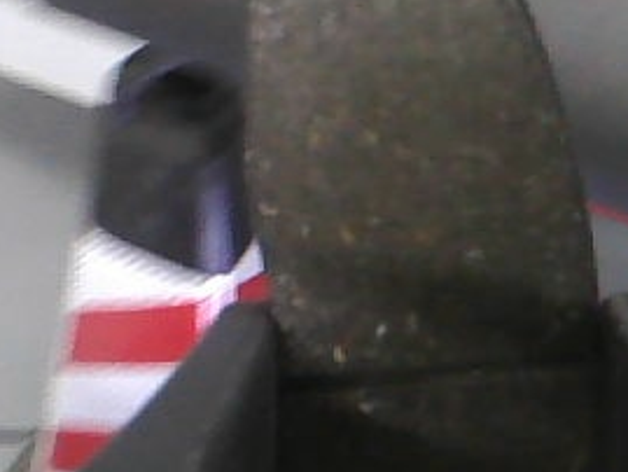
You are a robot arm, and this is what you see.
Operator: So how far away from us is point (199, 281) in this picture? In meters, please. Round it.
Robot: roughly 0.78 m
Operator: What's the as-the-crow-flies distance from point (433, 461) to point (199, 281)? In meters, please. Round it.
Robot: roughly 0.67 m
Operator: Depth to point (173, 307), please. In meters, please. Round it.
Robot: roughly 0.81 m
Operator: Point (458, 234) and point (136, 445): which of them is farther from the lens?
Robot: point (458, 234)
